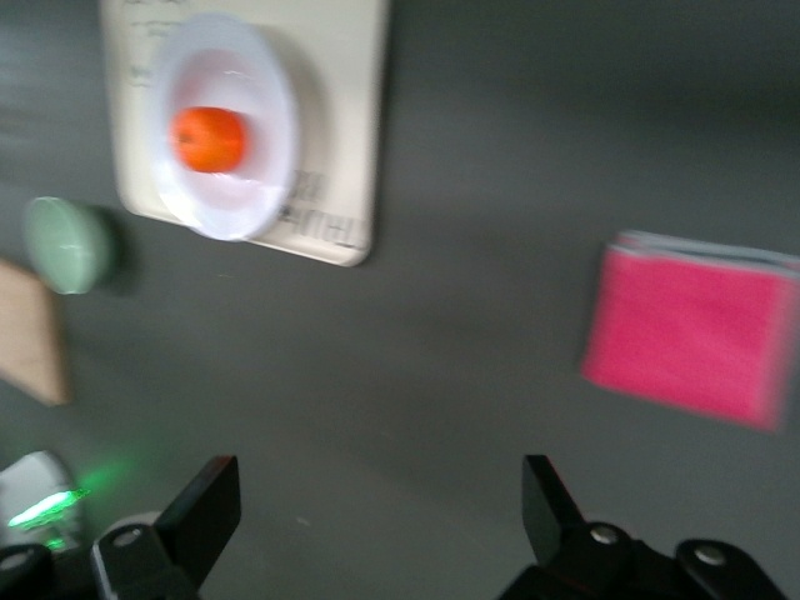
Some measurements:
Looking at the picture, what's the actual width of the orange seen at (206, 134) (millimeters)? 76 millimeters
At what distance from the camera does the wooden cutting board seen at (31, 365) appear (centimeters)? 90.1 centimeters
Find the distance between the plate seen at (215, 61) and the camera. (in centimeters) 51.7 centimeters
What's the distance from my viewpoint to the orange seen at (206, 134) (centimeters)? 47.6 centimeters
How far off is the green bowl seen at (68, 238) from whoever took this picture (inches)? 27.7 inches
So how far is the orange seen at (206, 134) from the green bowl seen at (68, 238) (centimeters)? 38.3 centimeters
